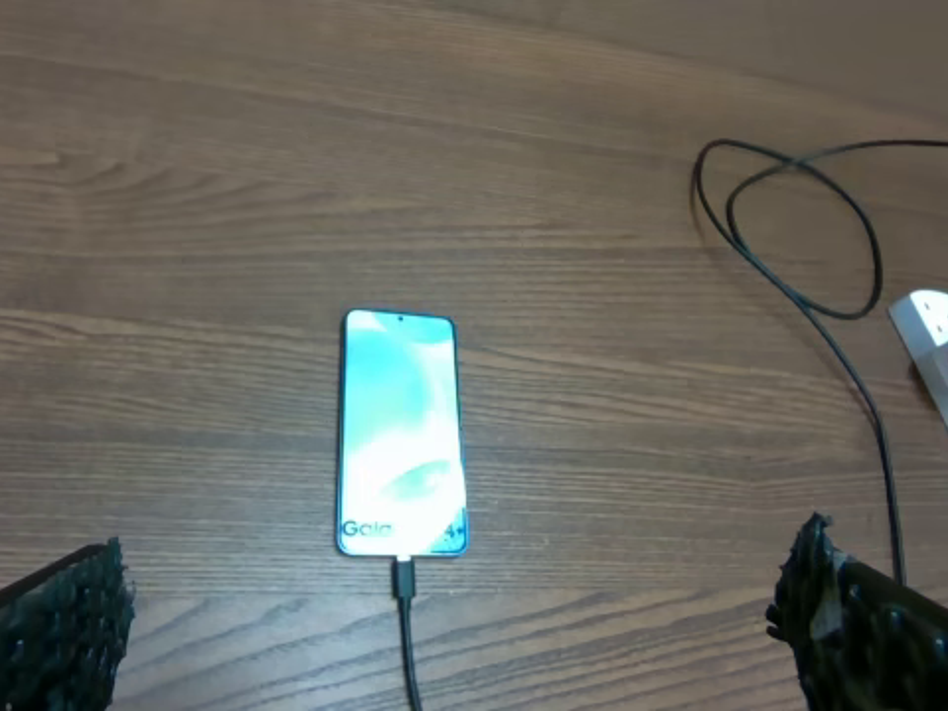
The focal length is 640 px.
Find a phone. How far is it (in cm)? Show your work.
Position in the image: (401, 463)
Edges: (402, 556), (409, 315)
Span in pixels = √((409 − 402)² + (556 − 315)²) = 241 px
True span ≈ 15.5 cm
Depth = focal length × true span / span in pixels = 640 × 15.5 / 241 = 41.2 cm
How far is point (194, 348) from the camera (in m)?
0.389
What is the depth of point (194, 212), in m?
0.434
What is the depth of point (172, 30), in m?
0.506
